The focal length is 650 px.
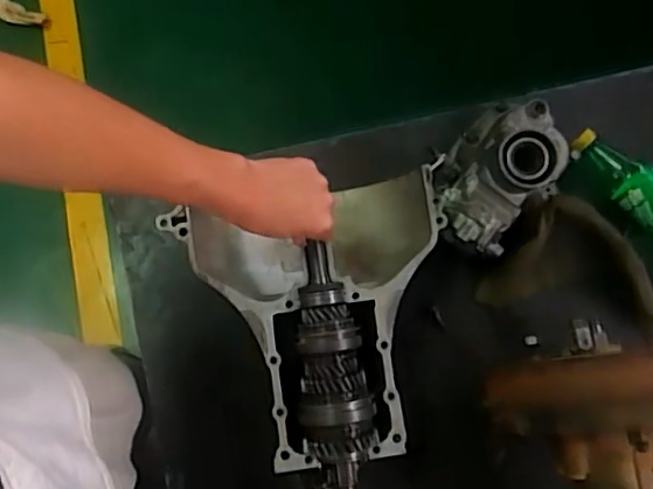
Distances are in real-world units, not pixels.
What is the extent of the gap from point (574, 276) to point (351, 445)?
1.183 feet

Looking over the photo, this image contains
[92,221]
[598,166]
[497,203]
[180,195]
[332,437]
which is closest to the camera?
[180,195]

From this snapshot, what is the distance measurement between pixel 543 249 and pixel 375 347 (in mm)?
250

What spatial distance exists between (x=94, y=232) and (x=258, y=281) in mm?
748

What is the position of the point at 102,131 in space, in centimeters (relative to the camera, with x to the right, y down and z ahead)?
(-15.6, -7.9, 44.8)

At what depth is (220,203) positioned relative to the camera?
1.822 ft

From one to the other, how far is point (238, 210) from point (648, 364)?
0.38 metres

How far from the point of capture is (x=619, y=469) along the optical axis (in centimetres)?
61.0

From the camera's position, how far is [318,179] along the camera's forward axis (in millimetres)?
612

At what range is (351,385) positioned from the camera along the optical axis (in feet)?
2.14

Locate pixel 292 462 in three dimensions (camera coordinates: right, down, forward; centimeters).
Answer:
(-3.5, 22.3, 66.1)

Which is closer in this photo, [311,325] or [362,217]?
[311,325]

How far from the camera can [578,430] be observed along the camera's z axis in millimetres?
571

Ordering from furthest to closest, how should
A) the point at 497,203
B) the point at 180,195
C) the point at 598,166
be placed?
the point at 598,166 > the point at 497,203 > the point at 180,195

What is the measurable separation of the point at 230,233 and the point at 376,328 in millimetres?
202

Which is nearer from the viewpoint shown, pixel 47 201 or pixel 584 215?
pixel 584 215

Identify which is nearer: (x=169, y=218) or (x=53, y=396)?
(x=53, y=396)

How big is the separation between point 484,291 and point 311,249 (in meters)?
0.24

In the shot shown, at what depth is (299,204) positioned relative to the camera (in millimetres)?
596

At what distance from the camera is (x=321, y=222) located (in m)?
0.61

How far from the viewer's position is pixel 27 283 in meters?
1.47

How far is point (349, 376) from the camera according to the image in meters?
0.65

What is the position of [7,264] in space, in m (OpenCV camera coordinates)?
(-0.718, 0.045, 1.449)
